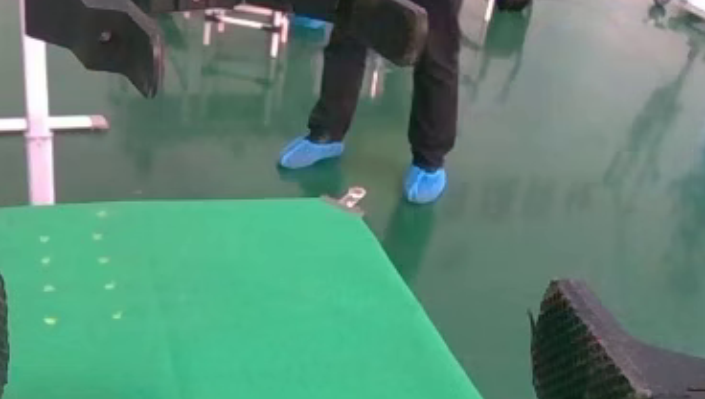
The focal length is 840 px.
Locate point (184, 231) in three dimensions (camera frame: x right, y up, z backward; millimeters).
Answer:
(-246, -46, -1197)

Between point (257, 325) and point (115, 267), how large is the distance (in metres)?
0.227

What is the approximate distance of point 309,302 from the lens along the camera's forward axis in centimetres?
108.1

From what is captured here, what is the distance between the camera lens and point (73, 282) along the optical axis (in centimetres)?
105.5

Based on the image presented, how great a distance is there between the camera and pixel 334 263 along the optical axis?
1.171 metres

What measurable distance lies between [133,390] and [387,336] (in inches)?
12.61

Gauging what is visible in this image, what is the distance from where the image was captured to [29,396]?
33.93 inches

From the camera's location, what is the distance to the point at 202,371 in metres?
0.937

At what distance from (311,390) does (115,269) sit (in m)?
0.340

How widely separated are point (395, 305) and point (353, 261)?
112 mm

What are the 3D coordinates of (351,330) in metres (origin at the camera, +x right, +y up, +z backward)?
(-0.004, -0.163, -1.038)

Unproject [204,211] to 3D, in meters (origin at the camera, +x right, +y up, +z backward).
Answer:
(-0.226, -0.019, -1.245)

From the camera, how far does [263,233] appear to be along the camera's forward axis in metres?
1.213

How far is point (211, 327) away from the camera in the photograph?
1.009 meters

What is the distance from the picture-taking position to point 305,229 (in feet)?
4.086

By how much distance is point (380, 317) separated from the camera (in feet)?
3.521

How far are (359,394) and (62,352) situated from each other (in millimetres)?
347
